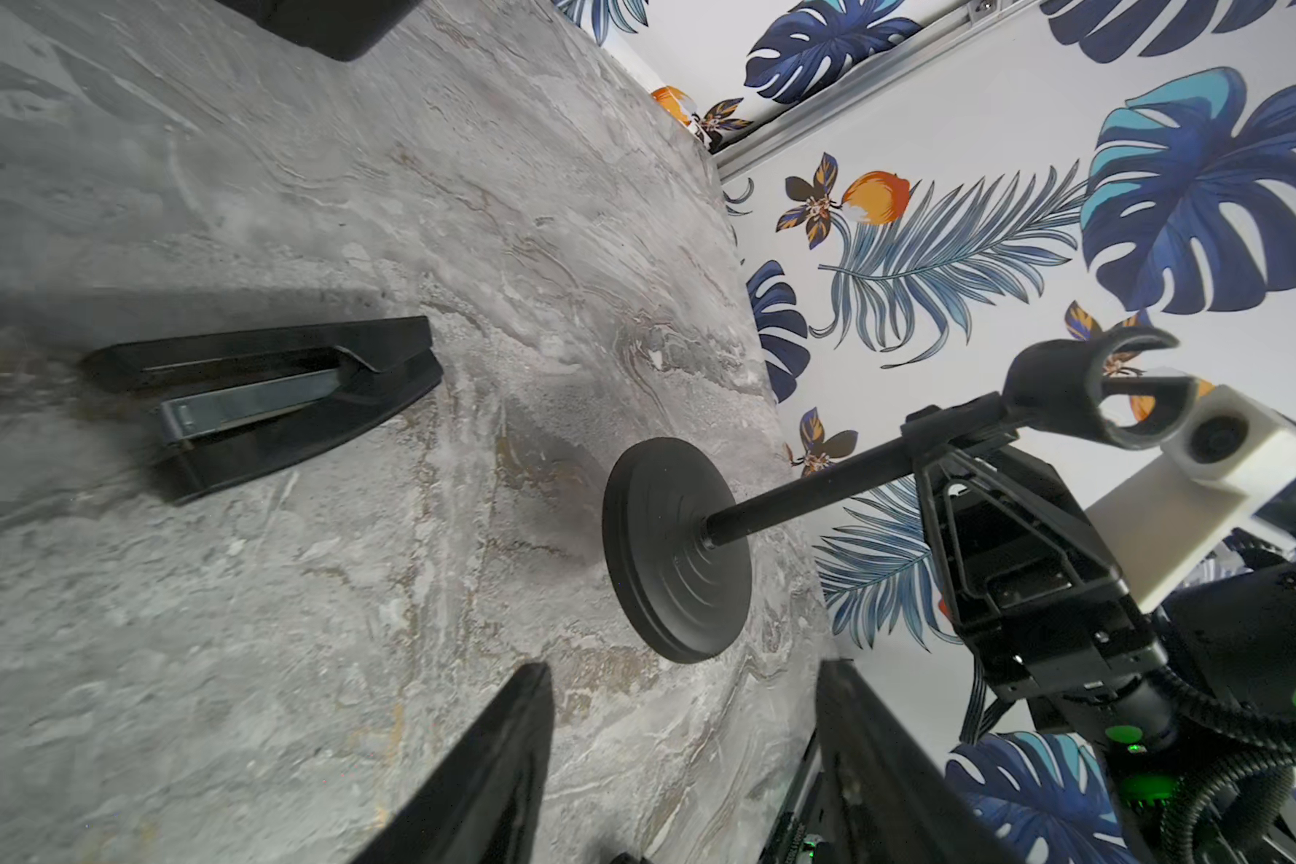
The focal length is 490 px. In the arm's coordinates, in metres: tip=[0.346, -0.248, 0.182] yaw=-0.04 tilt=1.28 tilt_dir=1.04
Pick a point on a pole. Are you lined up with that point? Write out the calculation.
Pole: at (803, 489)
Going straight down, the gripper lands at: (282, 707)
Error right in the image ≈ 0.134 m
Error up in the image ≈ 0.090 m
Image right, in the arm's axes = (cos(yaw), sin(yaw)) = (cos(-0.04), sin(-0.04)) = (0.999, -0.040)
Image up, in the arm's axes = (-sin(yaw), cos(yaw)) = (0.040, 0.999)
Move = error right · image right + error up · image up = 0.134 · (0.999, -0.040) + 0.090 · (0.040, 0.999) = (0.137, 0.085) m
Goal = tip + move = (0.346, -0.248) + (0.137, 0.085) = (0.483, -0.163) m
Distance to move = √(0.137² + 0.085²) = 0.161 m
Lined up (within 0.02 m)? 0.161 ≥ 0.02, so no
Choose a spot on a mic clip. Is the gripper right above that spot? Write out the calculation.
Mic clip: at (1091, 385)
Going straight down, the gripper lands at: (282, 707)
Error right in the image ≈ 0.101 m
Error up in the image ≈ 0.087 m
Image right, in the arm's axes = (cos(yaw), sin(yaw)) = (cos(-0.04), sin(-0.04)) = (0.999, -0.040)
Image up, in the arm's axes = (-sin(yaw), cos(yaw)) = (0.040, 0.999)
Move = error right · image right + error up · image up = 0.101 · (0.999, -0.040) + 0.087 · (0.040, 0.999) = (0.104, 0.083) m
Goal = tip + move = (0.346, -0.248) + (0.104, 0.083) = (0.450, -0.165) m
Distance to move = √(0.104² + 0.083²) = 0.133 m
Lined up (within 0.02 m)? 0.133 ≥ 0.02, so no
